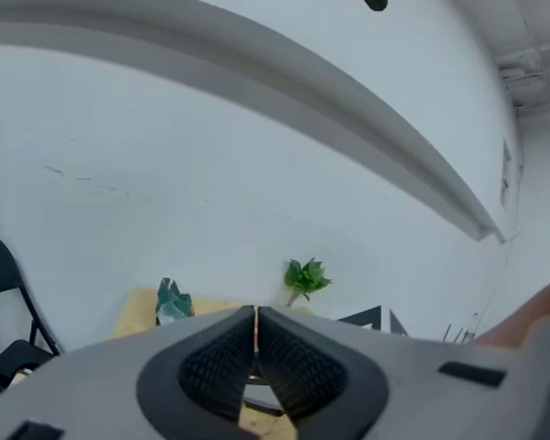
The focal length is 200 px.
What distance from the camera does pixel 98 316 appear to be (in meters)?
0.500

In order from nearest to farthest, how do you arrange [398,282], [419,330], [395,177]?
[395,177]
[398,282]
[419,330]

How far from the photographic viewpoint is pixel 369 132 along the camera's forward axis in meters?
0.754

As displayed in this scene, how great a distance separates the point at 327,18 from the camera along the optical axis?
43.9 centimetres

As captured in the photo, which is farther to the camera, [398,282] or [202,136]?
[398,282]

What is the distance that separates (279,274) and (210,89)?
635mm

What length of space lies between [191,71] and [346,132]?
1.868ft

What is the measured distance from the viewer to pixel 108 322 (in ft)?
1.685

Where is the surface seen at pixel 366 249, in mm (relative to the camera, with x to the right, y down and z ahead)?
(392, 130, 847)

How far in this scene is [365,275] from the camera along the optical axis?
87.6cm

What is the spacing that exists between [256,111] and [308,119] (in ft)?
0.601

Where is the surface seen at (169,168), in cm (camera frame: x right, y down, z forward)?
(-29.1, -14.2, 51.2)

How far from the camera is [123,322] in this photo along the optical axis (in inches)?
14.32

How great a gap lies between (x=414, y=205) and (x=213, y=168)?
96.2 centimetres

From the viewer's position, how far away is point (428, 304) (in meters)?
1.211

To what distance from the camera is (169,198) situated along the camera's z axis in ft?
1.728

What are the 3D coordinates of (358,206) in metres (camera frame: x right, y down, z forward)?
(0.331, -0.051, 0.786)

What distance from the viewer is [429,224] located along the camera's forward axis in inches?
40.45

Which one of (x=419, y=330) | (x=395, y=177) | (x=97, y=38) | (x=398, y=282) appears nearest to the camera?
(x=97, y=38)

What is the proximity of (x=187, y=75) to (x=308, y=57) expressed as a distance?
13.78 inches

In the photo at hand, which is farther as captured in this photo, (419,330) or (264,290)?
(419,330)

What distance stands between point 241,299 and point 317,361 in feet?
2.143

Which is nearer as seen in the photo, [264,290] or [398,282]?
[264,290]
